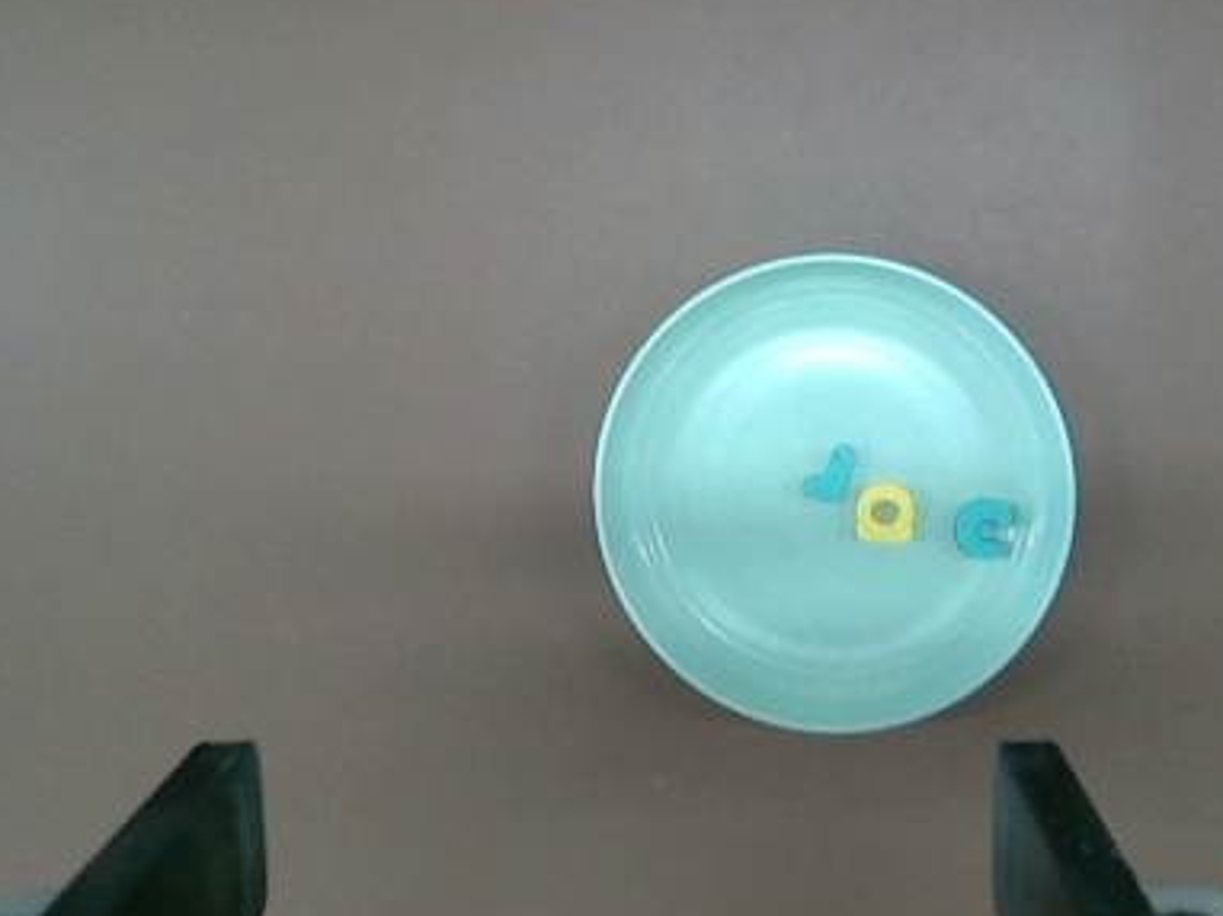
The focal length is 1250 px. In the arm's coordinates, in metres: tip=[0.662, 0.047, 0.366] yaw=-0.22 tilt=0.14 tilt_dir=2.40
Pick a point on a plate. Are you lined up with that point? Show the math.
Plate: at (834, 462)
Spot straight below the gripper: (793, 426)
Gap right in the picture ≈ 0.017 m
Gap up in the picture ≈ -0.016 m
Picture right, in the arm's axes = (cos(yaw), sin(yaw)) = (cos(-0.22), sin(-0.22)) = (0.976, -0.218)
Picture up, in the arm's axes = (-sin(yaw), cos(yaw)) = (0.218, 0.976)
Move = gap right * picture right + gap up * picture up = 0.017 * (0.976, -0.218) + (-0.016) * (0.218, 0.976) = (0.013, -0.019) m
Goal = tip + move = (0.662, 0.047) + (0.013, -0.019) = (0.675, 0.028) m
Distance to move = sqrt(0.013^2 + (-0.019)^2) = 0.023 m
Lined up (within 0.02 m)? 0.023 >= 0.02, so no
